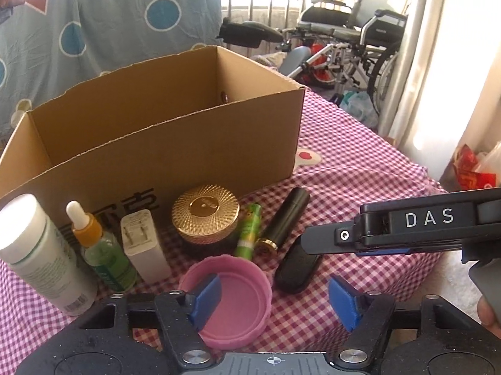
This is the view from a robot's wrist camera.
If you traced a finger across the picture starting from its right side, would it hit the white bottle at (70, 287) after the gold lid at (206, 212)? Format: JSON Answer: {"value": "yes"}
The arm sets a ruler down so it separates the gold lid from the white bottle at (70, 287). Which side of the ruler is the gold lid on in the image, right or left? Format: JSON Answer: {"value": "right"}
